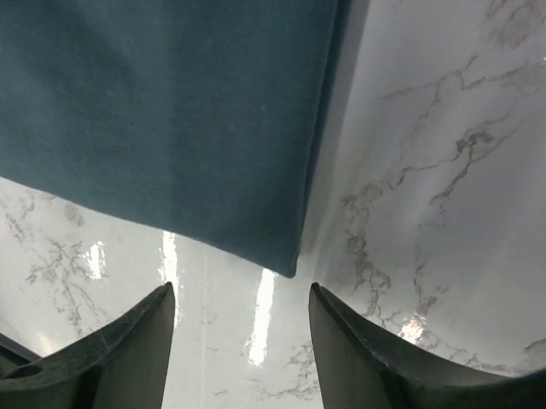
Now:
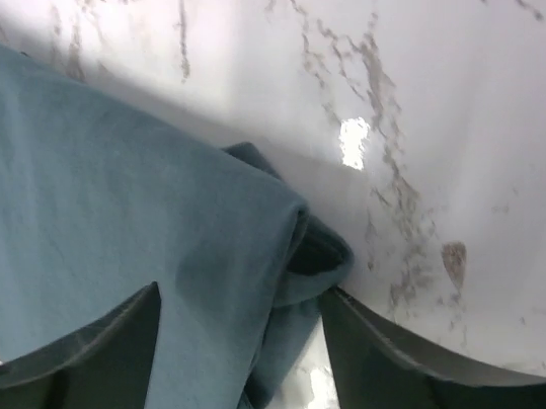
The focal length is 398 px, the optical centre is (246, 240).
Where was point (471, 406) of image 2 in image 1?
on the gripper
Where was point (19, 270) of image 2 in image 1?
out of view
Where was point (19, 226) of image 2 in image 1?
out of view
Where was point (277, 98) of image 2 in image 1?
out of view
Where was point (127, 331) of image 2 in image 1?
on the gripper
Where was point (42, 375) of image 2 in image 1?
on the gripper
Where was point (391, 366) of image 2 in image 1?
on the gripper
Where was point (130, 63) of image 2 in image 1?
out of view
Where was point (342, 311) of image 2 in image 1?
on the gripper
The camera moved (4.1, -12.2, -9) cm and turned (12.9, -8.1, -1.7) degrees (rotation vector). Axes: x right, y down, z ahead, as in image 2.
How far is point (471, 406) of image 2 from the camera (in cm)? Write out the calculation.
In image 1: it moves with the camera, so can't triangulate
Depth by eye ≈ 5.3 cm
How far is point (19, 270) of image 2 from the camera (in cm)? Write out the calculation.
In image 1: out of view, so can't triangulate
Depth by eye ≈ 22.7 cm
